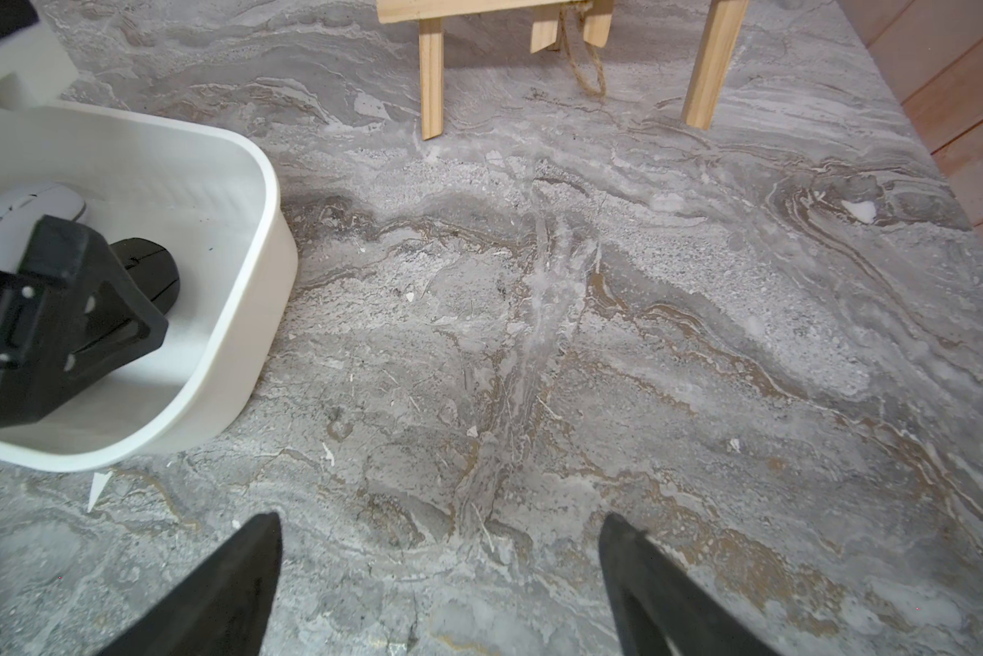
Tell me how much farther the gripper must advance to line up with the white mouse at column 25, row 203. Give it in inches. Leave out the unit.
7

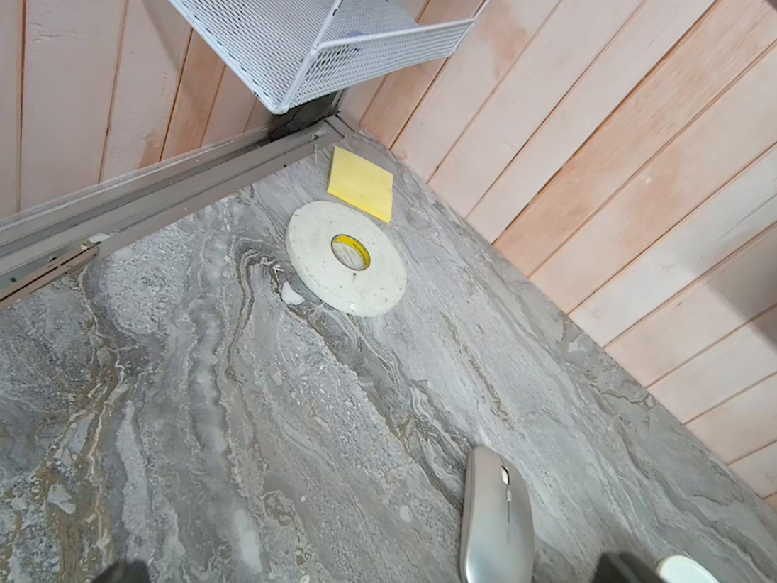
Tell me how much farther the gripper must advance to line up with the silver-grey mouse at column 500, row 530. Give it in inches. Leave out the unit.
6

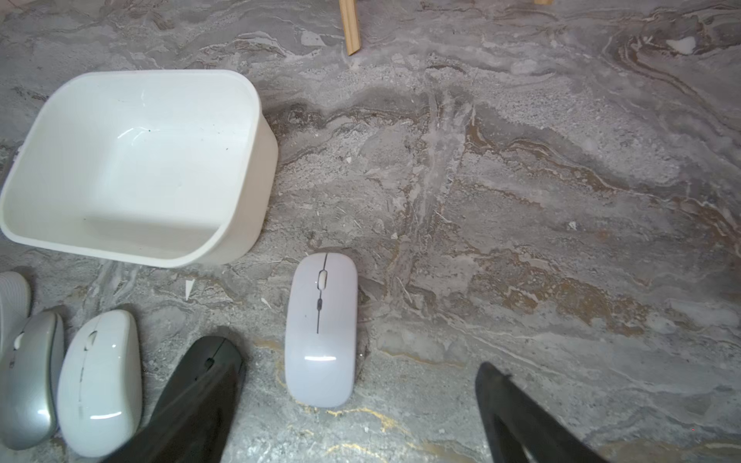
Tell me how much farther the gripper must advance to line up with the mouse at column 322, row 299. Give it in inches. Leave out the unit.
4

